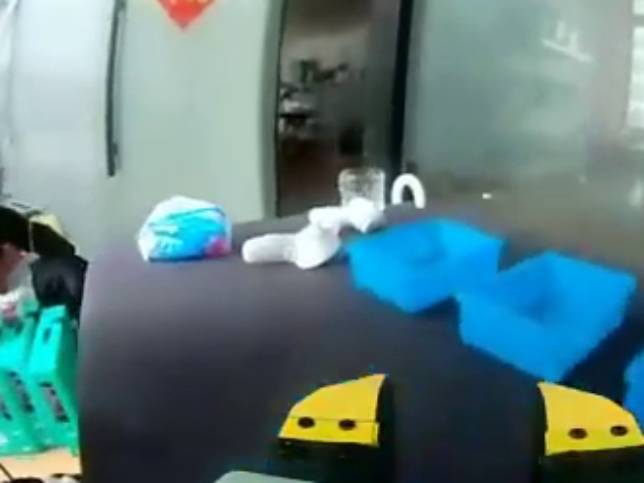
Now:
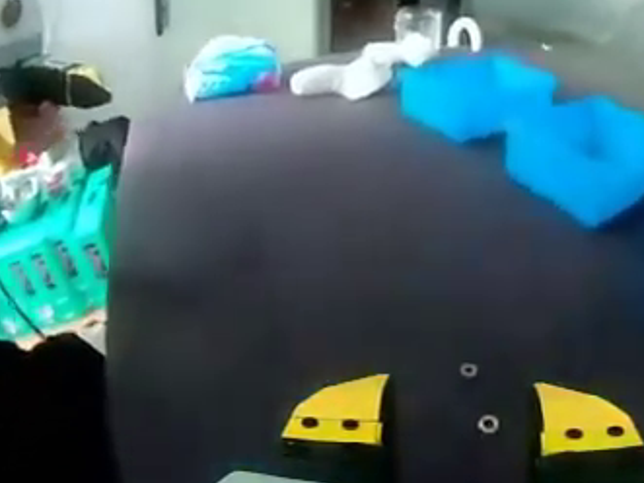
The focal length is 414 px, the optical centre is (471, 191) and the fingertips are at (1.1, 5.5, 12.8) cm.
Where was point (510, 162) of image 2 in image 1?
[464, 330]
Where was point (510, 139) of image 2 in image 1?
[462, 306]
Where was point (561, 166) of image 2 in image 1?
[517, 331]
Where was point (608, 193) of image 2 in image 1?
[564, 348]
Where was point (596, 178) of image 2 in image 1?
[553, 339]
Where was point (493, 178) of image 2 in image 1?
[450, 348]
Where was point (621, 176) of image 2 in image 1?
[576, 330]
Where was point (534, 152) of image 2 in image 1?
[486, 319]
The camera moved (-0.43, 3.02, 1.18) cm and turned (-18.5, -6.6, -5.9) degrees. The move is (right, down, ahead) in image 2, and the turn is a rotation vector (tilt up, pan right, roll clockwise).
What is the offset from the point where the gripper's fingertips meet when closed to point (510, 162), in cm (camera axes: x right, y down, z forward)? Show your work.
In image 1: (464, 330)
Lens distortion: too large to triangulate
Depth ≈ 37.8 cm
Right of the camera = (x - centre x) · depth / focal length = (510 - 471) · 37.8 / 414 = 3.6 cm
Down from the camera = (y - centre y) · depth / focal length = (162 - 191) · 37.8 / 414 = -2.6 cm
From the fingertips = (right, down, depth) - fingertips = (3.6, -2.6, 37.8) - (1.1, 5.5, 12.8) = (2.5, -8.1, 25.0) cm
Between the fingers? no
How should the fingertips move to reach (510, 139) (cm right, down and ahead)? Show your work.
In image 1: (462, 306)
Lens distortion: too large to triangulate
Depth ≈ 36.9 cm
Right of the camera = (x - centre x) · depth / focal length = (510 - 471) · 36.9 / 414 = 3.5 cm
Down from the camera = (y - centre y) · depth / focal length = (139 - 191) · 36.9 / 414 = -4.6 cm
From the fingertips = (right, down, depth) - fingertips = (3.5, -4.6, 36.9) - (1.1, 5.5, 12.8) = (2.4, -10.1, 24.1) cm
Between the fingers? no
